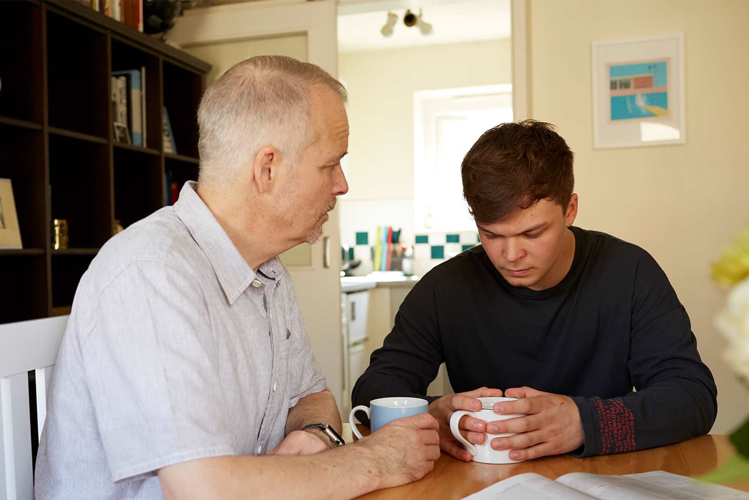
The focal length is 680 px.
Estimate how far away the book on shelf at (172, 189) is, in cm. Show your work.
Edges: (170, 170), (171, 205)
Actual size ~ 17.3 cm
Size in the image = sqrt((171 - 170)**2 + (205 - 170)**2) = 35 px
Depth = focal length * actual size / size in the image = 680 * 17.3 / 35 = 336.1 cm
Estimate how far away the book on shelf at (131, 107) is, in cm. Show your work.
Edges: (132, 68), (133, 145)
Actual size ~ 34.0 cm
Size in the image = sqrt((133 - 132)**2 + (145 - 68)**2) = 77 px
Depth = focal length * actual size / size in the image = 680 * 34.0 / 77 = 300.3 cm
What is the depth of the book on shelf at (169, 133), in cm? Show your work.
Edges: (164, 106), (170, 153)
Actual size ~ 23.3 cm
Size in the image = sqrt((170 - 164)**2 + (153 - 106)**2) = 47 px
Depth = focal length * actual size / size in the image = 680 * 23.3 / 47 = 337.1 cm
